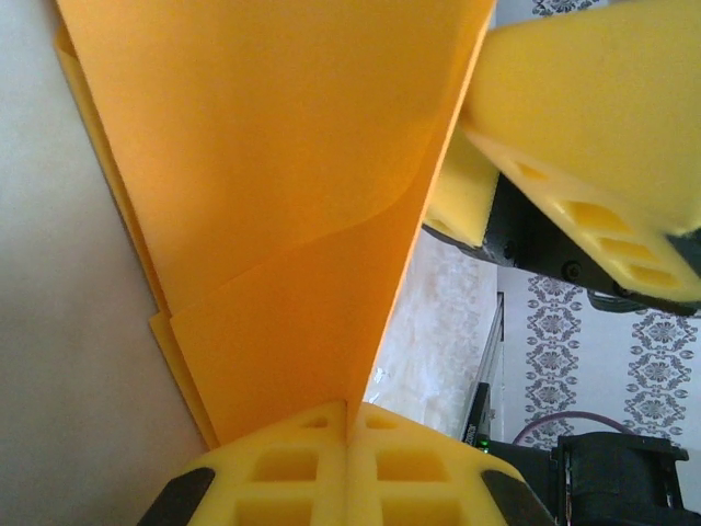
Is distance camera to pixel x=535, y=125 smaller than 9 cm?

yep

Pixel x=366, y=16 is less than 4.8 cm from camera, true?

nope

depth of pixel x=54, y=256
Roughly is fine.

6 cm

Work out how far pixel x=236, y=506 is from the camera's viewpoint. Roughly is fine.

6 cm

Roughly how far is pixel x=250, y=240 from pixel x=54, y=256 in the actual scene? Roughly is fine.

3 cm

i need the depth for pixel x=225, y=134
Roughly is fine.

7 cm

Estimate the camera's range to pixel x=273, y=91. Roughly is fine.

7 cm

How far are pixel x=366, y=16 and pixel x=273, y=91 from each other? Roughly is fine.

2 cm

